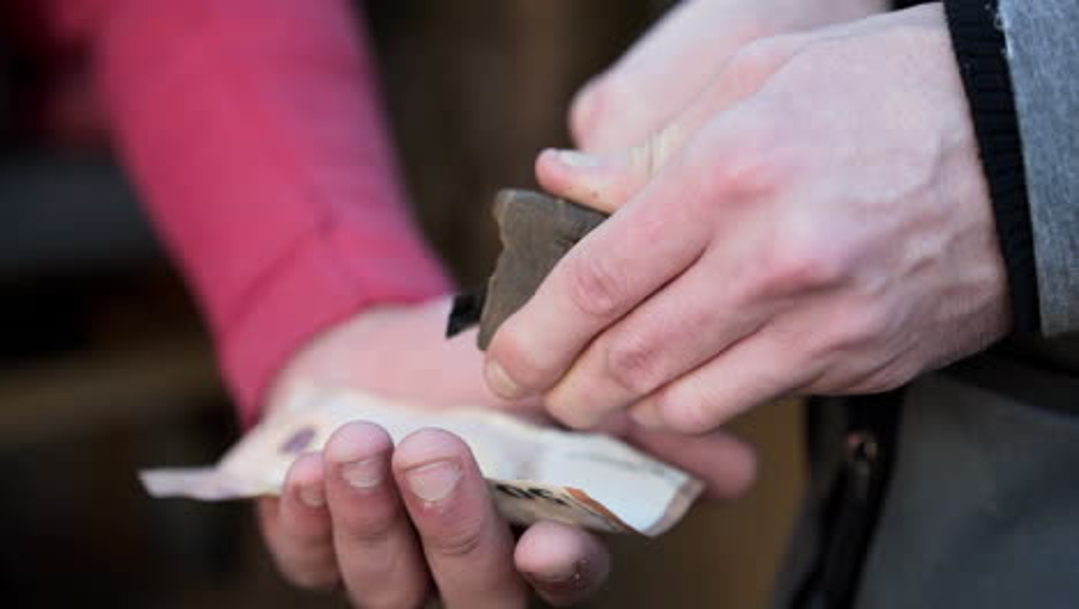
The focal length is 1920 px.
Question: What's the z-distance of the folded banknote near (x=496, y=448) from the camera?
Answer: 17.5 inches

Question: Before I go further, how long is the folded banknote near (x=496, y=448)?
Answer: 5.0 inches

